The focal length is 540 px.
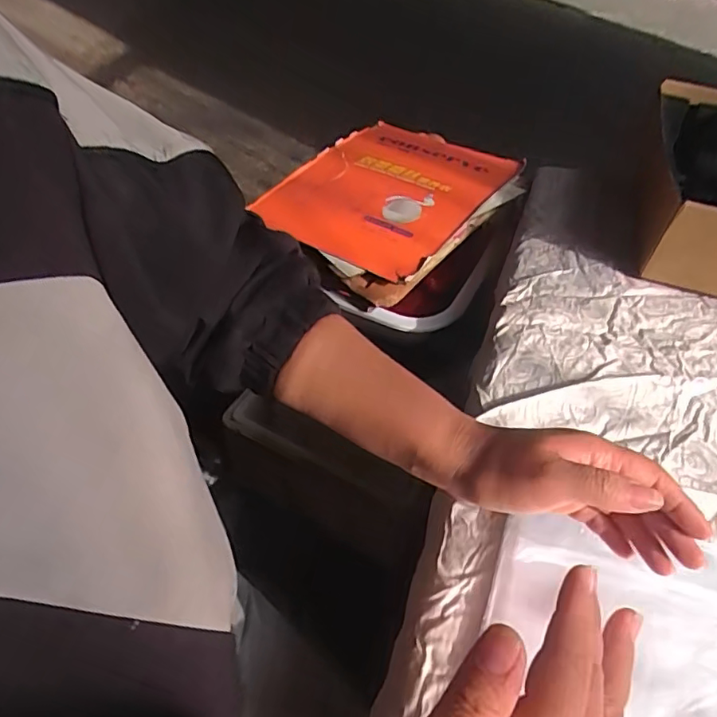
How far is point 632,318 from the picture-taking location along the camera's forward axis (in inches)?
20.21

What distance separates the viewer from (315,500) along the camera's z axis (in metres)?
0.861

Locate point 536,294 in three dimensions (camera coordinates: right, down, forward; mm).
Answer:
(178, -64, 536)

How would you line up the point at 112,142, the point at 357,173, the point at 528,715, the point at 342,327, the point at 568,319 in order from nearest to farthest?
1. the point at 528,715
2. the point at 112,142
3. the point at 342,327
4. the point at 568,319
5. the point at 357,173

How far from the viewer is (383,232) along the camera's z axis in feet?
2.033

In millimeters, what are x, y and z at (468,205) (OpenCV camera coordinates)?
(132, -185, 644)

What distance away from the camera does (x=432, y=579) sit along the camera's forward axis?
356 mm

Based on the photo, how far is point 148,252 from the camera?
240mm

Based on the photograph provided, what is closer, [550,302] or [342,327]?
[342,327]

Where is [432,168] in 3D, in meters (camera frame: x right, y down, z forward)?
(0.102, -0.260, 0.733)

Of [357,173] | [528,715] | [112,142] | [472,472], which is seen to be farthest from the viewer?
[357,173]

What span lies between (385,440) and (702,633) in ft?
0.748

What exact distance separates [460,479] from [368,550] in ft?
2.338

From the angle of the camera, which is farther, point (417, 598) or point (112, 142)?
point (417, 598)

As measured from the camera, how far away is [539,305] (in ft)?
1.720

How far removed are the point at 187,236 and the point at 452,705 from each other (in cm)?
21.7

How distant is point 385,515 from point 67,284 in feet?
2.243

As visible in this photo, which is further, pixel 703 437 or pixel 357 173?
pixel 357 173

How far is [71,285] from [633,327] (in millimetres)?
482

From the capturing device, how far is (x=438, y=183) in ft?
2.282

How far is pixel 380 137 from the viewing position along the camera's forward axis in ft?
2.598

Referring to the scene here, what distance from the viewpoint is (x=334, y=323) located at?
32.9 centimetres

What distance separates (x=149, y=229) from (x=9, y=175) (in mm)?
69
